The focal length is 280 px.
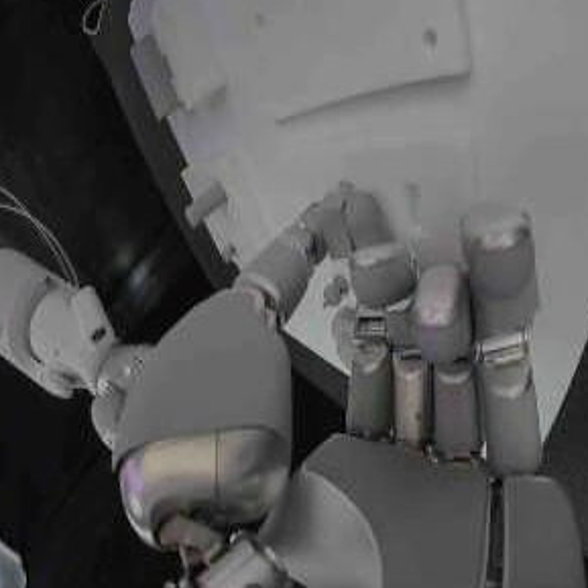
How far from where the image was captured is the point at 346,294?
0.648 ft

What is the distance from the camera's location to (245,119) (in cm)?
17.1

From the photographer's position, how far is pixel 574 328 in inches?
2.97

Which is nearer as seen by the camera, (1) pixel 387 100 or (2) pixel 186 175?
(1) pixel 387 100

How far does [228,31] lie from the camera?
129 millimetres

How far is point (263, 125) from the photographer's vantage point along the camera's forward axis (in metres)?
0.160

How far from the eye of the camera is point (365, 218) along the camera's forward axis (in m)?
0.109

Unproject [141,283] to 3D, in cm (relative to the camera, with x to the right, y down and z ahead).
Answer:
(-69.2, -2.9, 116.2)

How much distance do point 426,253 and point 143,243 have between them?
1.255 m

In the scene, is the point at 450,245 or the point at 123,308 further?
the point at 123,308

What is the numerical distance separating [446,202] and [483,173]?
0.017 metres

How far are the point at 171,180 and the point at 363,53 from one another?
0.401 metres

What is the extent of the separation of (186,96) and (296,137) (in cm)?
10.9

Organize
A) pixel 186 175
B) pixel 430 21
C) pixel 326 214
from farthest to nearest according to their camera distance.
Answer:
pixel 186 175, pixel 326 214, pixel 430 21

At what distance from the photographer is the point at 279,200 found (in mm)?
188

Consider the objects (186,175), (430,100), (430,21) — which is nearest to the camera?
(430,21)

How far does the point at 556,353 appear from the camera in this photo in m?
0.088

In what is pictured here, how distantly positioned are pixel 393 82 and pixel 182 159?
0.315 meters

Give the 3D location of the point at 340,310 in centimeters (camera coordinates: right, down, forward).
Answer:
(3.6, 1.1, 21.4)

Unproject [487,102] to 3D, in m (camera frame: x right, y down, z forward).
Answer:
(0.060, -0.050, 0.065)

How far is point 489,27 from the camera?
0.051 meters

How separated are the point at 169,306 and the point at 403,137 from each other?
4.385 feet

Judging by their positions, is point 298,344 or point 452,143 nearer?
point 452,143
